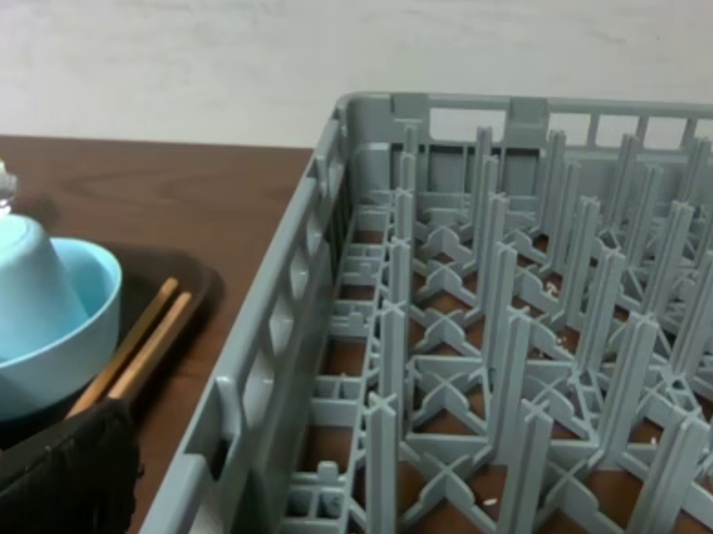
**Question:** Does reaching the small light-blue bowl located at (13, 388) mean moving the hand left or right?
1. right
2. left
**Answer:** 2. left

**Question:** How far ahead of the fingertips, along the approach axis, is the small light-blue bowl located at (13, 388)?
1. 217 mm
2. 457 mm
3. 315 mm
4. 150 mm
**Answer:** 4. 150 mm

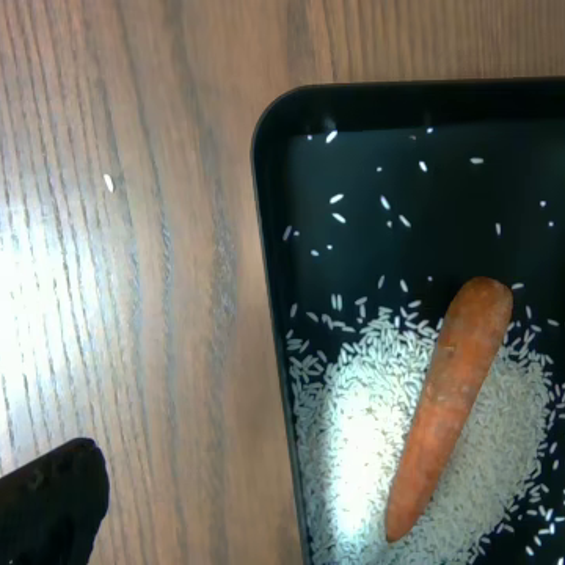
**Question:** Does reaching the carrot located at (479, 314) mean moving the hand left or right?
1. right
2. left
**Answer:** 1. right

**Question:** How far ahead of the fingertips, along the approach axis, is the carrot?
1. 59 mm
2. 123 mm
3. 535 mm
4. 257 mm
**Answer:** 2. 123 mm

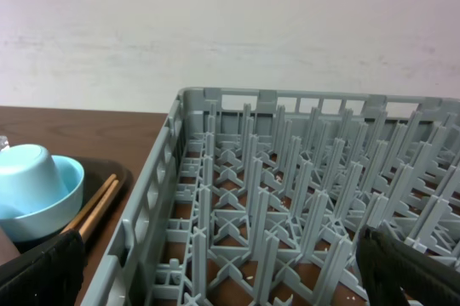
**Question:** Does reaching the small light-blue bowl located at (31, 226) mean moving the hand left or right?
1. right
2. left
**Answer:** 2. left

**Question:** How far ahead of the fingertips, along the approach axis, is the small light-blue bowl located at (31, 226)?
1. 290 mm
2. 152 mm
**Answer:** 2. 152 mm

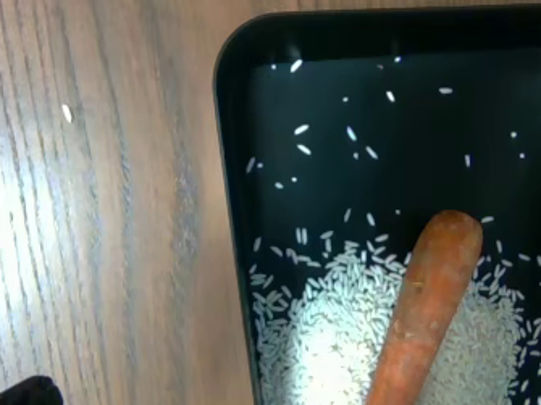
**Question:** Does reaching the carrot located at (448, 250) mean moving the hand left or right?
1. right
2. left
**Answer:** 1. right

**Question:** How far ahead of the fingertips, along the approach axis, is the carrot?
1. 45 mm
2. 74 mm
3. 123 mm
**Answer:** 3. 123 mm

